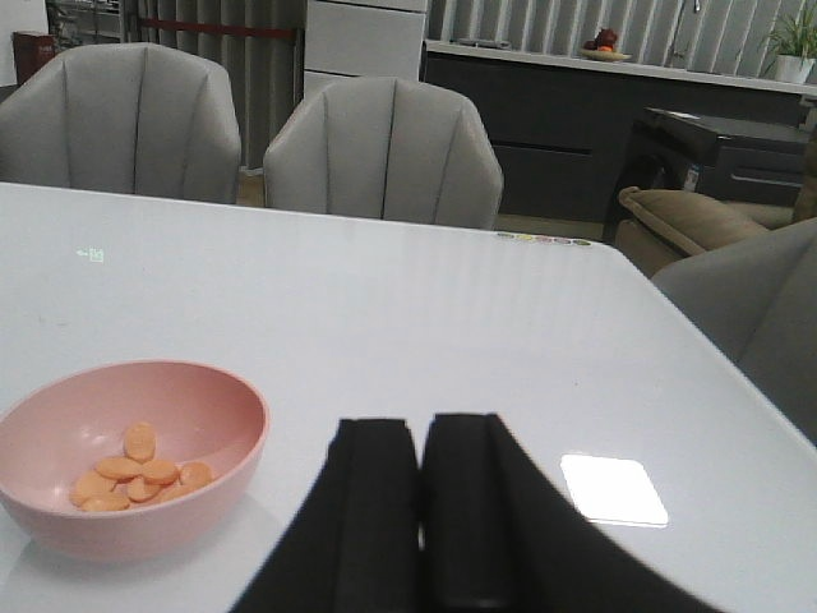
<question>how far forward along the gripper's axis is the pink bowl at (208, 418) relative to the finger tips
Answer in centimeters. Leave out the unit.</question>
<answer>24.3</answer>
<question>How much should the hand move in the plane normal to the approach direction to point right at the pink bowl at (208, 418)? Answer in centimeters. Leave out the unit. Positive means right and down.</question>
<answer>[-12.7, 14.2]</answer>
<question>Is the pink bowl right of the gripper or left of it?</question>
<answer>left</answer>
